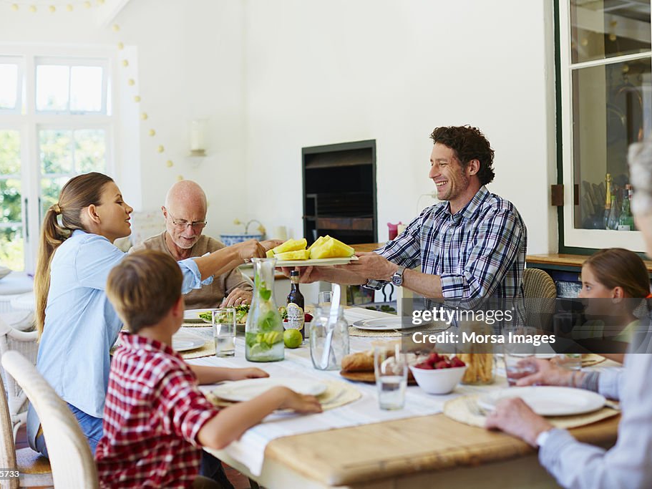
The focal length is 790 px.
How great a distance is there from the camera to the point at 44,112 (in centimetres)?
693

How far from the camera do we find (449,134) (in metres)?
3.00

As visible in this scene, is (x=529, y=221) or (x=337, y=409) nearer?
(x=337, y=409)

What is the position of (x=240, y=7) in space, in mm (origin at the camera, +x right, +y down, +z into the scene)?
(-769, -2139, 7160)

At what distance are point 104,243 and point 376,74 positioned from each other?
11.3 ft

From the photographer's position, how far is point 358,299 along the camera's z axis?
17.5 feet

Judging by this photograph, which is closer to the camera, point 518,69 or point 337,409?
point 337,409

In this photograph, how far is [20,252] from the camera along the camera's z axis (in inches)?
272

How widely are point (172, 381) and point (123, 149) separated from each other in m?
5.90

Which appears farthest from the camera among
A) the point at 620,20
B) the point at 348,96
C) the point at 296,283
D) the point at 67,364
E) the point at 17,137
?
the point at 17,137

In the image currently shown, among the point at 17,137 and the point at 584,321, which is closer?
the point at 584,321

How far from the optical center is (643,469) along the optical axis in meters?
1.24

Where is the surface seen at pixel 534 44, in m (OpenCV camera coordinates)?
(1.09, -1.04, 4.12)

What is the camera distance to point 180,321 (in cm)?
168

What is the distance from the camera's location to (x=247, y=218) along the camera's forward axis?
7261 millimetres

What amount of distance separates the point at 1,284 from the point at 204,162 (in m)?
2.02

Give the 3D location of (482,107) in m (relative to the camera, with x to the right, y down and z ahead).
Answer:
(0.88, -0.77, 4.46)

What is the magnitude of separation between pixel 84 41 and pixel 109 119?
2.32 ft

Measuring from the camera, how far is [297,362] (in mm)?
2022

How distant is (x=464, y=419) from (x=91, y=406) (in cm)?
111

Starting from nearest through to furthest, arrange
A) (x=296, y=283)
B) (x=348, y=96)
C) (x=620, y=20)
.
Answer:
(x=296, y=283) → (x=620, y=20) → (x=348, y=96)

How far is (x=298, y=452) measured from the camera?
130 centimetres

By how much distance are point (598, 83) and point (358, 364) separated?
8.73 ft
